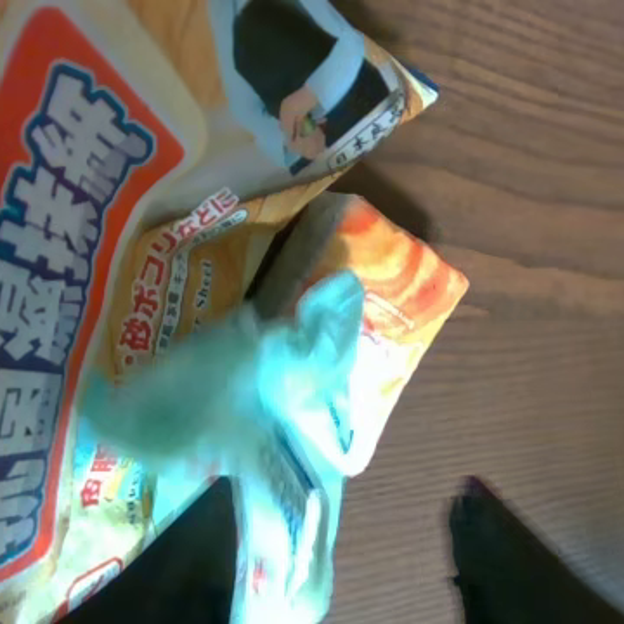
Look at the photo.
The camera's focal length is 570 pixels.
Given the gripper's current pointing direction, how far ahead of the fingertips is the packet at pixel (61, 118), in cm?
Answer: 1.5
Tell me which way, left or right, the TCP should go for the packet at pixel (61, 118).
Answer: left
